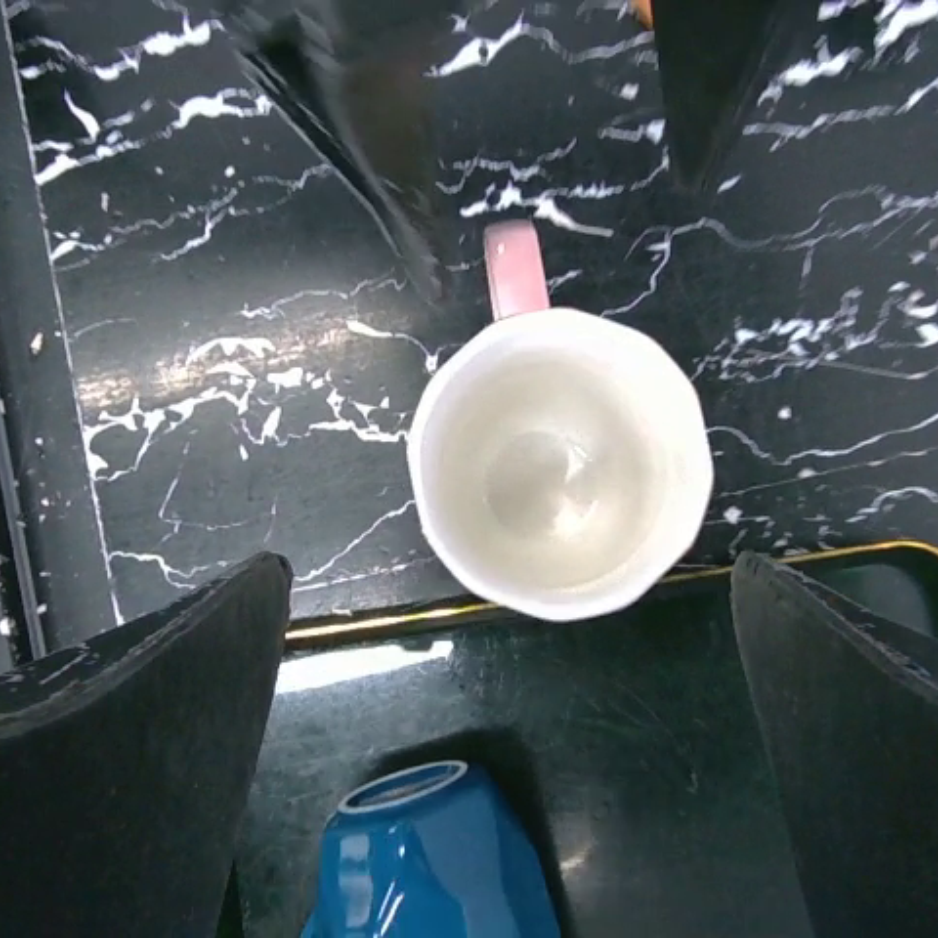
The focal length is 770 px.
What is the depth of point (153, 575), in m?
0.312
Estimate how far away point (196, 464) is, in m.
0.316
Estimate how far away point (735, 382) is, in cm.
32.4
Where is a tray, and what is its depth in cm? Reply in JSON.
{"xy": [612, 724], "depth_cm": 31.0}
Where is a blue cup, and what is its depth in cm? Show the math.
Position in the image: (428, 858)
Endpoints: (321, 849), (532, 849)
Apparent span = 532 - 321 = 211 px
Physical span ~ 7.0 cm
Distance from the camera = focal length * physical span / apparent span = 770 * 7.0 / 211 = 25.5 cm
